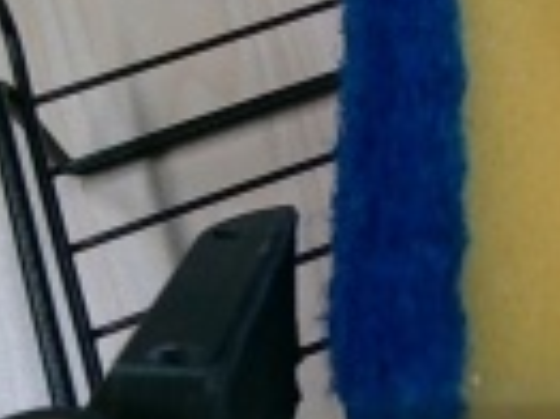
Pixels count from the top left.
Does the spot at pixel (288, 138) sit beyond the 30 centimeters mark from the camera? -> no
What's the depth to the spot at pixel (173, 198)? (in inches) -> 8.9 inches
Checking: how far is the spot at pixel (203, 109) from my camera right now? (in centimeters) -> 23.5 centimeters
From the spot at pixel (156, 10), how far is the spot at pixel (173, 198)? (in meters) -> 0.055 meters
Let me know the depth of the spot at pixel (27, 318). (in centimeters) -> 22.0 centimeters
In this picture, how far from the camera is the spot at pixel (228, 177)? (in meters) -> 0.226 meters
